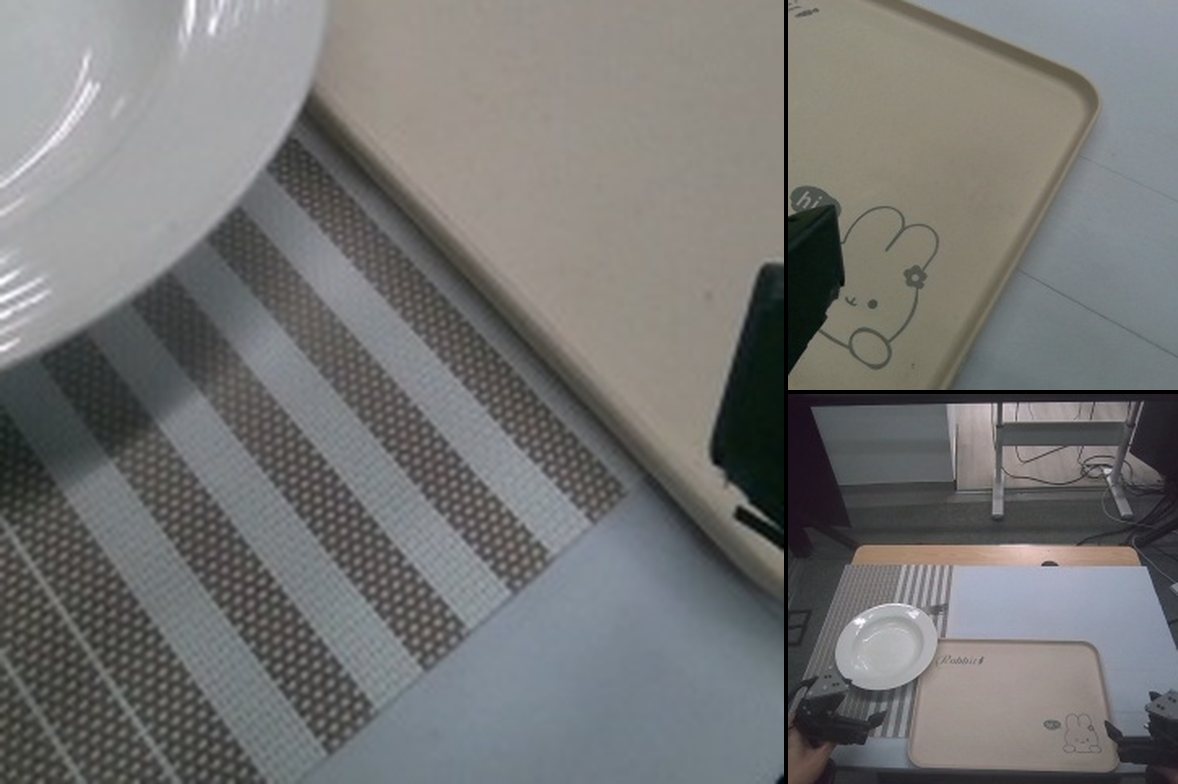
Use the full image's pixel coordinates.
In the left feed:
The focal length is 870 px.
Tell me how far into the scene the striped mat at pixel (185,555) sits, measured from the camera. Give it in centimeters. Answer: Around 15.7 centimeters
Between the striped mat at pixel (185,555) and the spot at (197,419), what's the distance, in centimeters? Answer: Around 2.7 centimeters
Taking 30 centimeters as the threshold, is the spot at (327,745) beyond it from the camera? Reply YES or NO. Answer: NO
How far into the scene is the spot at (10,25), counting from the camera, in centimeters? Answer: Around 18.7 centimeters
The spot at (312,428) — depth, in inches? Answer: Around 6.8 inches
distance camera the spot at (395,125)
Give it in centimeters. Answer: Around 20.4 centimeters
